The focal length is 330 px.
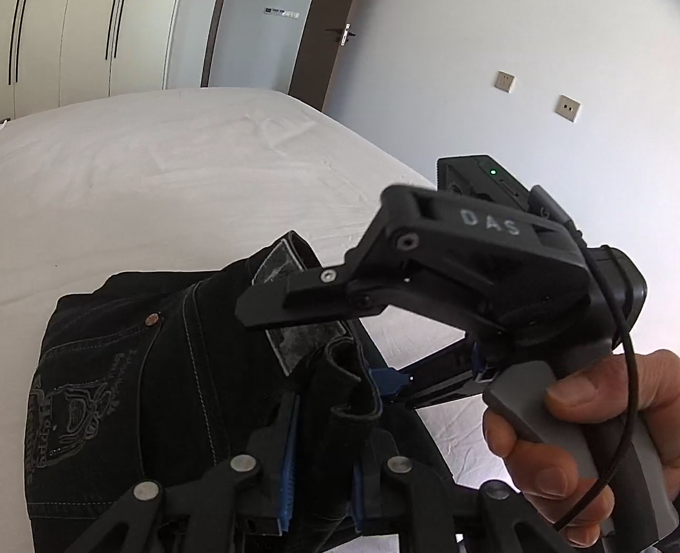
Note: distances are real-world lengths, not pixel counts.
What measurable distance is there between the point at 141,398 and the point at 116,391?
0.90 inches

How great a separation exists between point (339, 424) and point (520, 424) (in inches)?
2.95

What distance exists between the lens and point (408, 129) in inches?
65.39

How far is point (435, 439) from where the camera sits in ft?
0.807

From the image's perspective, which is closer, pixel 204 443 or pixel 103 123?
pixel 204 443

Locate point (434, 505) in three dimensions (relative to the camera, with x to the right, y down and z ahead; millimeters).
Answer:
(23, 52, 59)

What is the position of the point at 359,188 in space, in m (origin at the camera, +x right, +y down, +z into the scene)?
(0.037, -0.161, 0.575)

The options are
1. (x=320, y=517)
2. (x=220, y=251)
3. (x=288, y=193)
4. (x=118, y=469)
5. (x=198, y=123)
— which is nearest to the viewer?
(x=320, y=517)

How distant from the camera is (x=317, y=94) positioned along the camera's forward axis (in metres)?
2.083

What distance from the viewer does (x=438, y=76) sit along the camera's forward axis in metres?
1.411

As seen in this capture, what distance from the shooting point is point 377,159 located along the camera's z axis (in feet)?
2.402

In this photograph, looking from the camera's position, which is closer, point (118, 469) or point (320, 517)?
point (320, 517)

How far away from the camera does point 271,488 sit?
0.067 metres

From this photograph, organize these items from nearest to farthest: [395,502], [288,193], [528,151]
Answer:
1. [395,502]
2. [288,193]
3. [528,151]

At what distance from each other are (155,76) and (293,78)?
3.565 feet

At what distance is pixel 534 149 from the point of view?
3.692 ft

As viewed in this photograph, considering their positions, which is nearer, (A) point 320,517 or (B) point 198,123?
(A) point 320,517

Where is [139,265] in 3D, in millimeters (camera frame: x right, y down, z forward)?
(-223, -18, 312)

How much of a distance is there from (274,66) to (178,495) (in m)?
3.267

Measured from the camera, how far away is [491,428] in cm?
10.9

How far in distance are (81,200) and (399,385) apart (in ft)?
1.702

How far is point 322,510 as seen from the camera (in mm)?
91

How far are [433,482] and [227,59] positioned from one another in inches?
121.28
